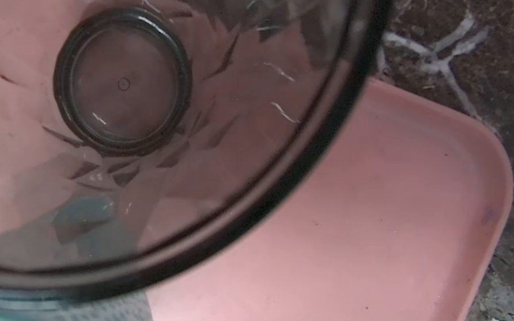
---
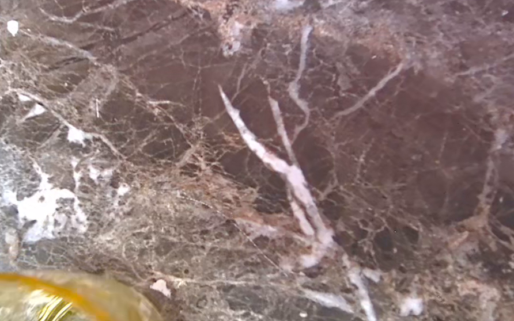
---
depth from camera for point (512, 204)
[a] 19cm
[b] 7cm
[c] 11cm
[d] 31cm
[a] 19cm
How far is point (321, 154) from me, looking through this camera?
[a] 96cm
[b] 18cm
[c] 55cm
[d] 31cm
[b] 18cm
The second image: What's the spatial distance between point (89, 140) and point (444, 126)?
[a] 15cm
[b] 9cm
[a] 15cm
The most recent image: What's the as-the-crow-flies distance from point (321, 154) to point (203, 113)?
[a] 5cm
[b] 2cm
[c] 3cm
[a] 5cm
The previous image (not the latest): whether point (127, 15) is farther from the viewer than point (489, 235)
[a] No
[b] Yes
[a] No
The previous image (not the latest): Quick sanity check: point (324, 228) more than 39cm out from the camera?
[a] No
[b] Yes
[a] No
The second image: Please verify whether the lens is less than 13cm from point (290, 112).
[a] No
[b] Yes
[a] No
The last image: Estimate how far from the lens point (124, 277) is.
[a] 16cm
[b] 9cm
[a] 16cm
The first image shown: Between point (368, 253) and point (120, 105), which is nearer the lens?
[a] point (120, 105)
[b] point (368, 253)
[a] point (120, 105)
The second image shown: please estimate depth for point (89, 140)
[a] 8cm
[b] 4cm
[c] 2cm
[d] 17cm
[d] 17cm
